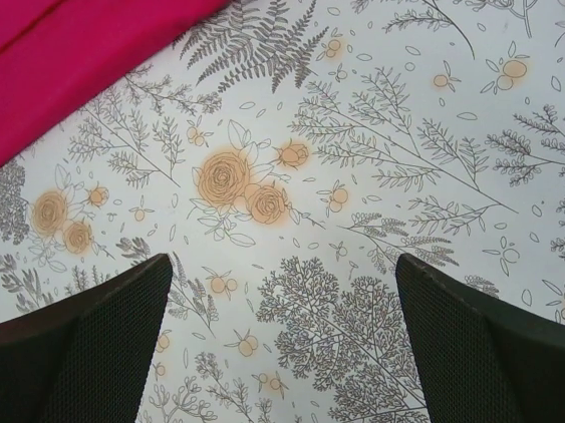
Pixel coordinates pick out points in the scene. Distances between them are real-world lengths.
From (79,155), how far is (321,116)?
21.6 centimetres

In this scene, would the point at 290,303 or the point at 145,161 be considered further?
the point at 145,161

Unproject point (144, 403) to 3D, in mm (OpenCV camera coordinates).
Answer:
(-101, 140, 285)

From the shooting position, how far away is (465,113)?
242 mm

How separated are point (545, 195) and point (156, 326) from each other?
8.52 inches

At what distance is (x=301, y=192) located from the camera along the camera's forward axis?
0.886 feet

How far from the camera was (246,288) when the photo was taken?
0.895ft

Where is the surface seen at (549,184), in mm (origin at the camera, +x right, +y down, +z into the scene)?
(152, -15, 221)

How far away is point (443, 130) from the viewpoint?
0.804ft

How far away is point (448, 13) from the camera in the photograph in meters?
0.255

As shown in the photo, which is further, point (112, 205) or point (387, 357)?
point (112, 205)

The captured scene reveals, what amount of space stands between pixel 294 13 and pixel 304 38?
0.92 inches

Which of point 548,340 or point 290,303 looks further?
point 290,303

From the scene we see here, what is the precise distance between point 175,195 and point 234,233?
0.059m

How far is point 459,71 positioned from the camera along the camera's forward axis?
247mm

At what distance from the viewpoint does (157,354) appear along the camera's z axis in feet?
0.946

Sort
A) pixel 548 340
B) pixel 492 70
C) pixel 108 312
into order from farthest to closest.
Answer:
pixel 492 70 → pixel 108 312 → pixel 548 340

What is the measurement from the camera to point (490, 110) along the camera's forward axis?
237 mm

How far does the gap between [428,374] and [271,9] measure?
10.98 inches

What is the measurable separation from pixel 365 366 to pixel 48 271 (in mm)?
271

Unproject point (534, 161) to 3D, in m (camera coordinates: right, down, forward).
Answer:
(0.146, -0.029, 0.225)

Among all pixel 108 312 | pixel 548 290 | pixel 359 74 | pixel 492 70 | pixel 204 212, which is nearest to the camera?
pixel 108 312

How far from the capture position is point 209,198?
0.293 metres
